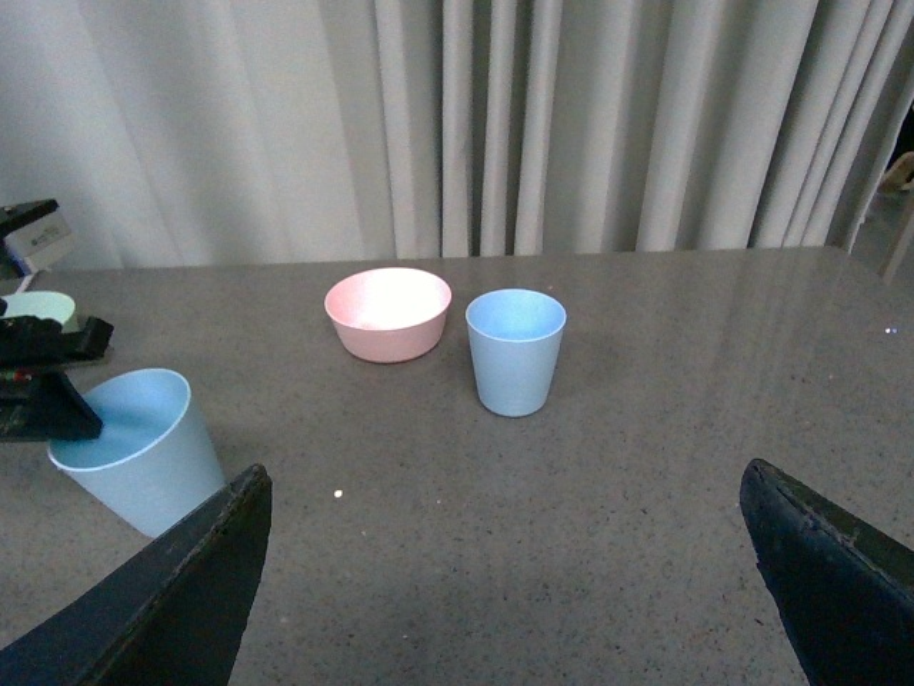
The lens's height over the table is 29.8 cm.
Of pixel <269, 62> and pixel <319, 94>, pixel <319, 94> is lower.
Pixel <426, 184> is 9.5 cm above the table.
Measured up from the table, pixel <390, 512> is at 0.0 cm.
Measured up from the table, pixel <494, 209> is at 6.2 cm.
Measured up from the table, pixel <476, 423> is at 0.0 cm.
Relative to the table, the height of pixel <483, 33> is 24.8 cm.
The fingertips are 22.4 cm off the table.
